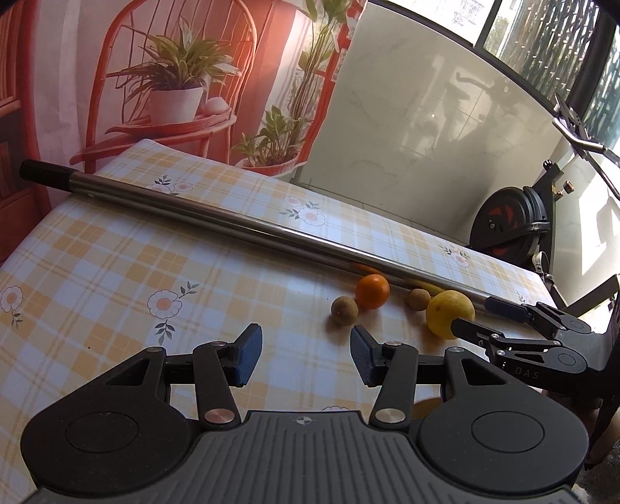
Is the small brown fruit near (345, 310) wider than a width of 2 inches? Answer yes or no.
No
The location of the small brown fruit near (345, 310): how do I move the long metal rod near (257, 232) there, using the camera's left/right, up/down and forward/back?
Right 3.4 inches, down 3.0 inches, back 1.6 inches
